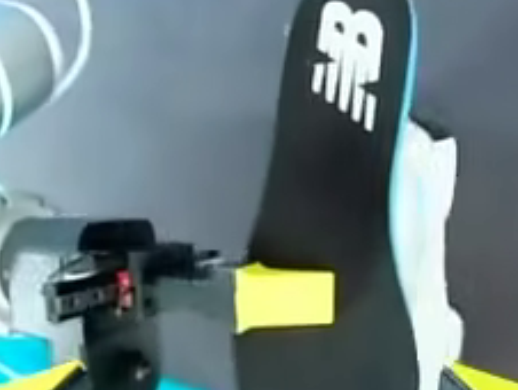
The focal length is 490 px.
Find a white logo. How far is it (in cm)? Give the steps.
Position in the image: (349, 37)
Endpoints: (320, 62), (380, 69)
Span in the image = √((380 - 320)² + (69 - 62)²) = 60 px
Actual span ≈ 2.5 cm
Distance = focal length · actual span / span in the image = 490 · 2.5 / 60 = 20.4 cm
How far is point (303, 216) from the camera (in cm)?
19.9
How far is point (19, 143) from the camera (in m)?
0.735
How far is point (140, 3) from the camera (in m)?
0.604
